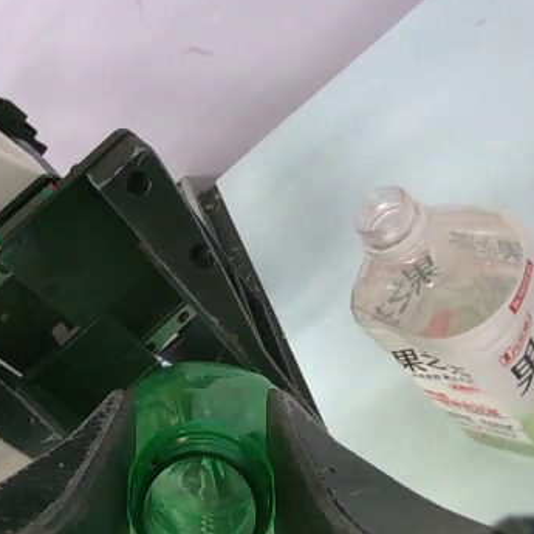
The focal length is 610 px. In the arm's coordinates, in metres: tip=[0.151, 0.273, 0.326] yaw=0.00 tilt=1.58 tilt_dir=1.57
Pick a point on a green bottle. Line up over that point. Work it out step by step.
Green bottle: pixel (198, 477)
Going straight down, the gripper lands at: (214, 406)
Error right in the image ≈ -0.001 m
Error up in the image ≈ -0.020 m
Image right, in the arm's axes = (cos(yaw), sin(yaw)) = (cos(0.00), sin(0.00)) = (1.000, 0.000)
Image up, in the arm's axes = (-sin(yaw), cos(yaw)) = (0.000, 1.000)
Move = error right * image right + error up * image up = -0.001 * (1.000, 0.000) + (-0.020) * (0.000, 1.000) = (-0.001, -0.020) m
Target = tip + move = (0.151, 0.273) + (-0.001, -0.020) = (0.150, 0.253) m
Distance to move = sqrt((-0.001)^2 + (-0.020)^2) = 0.02002 m
Lined up already (within 0.02 m)? 0.02002 >= 0.02, so no
